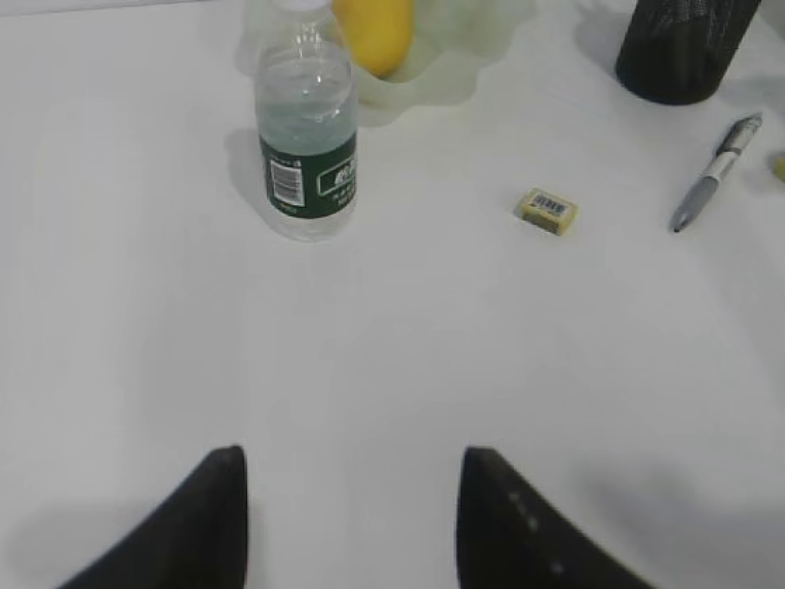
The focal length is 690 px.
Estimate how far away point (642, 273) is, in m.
0.435
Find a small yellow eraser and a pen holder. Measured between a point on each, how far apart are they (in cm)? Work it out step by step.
Small yellow eraser: pixel (542, 210), depth ≈ 45.5 cm
Pen holder: pixel (680, 45), depth ≈ 49.2 cm
Offset across the image ≈ 16.1 cm
Depth offset = 49.2 - 45.5 = 3.7 cm
Straight-line distance = √(offset across the image² + depth offset²) = √(16.1² + 3.7²) = 16.5 cm
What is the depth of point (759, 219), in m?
0.458
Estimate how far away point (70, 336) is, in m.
0.416
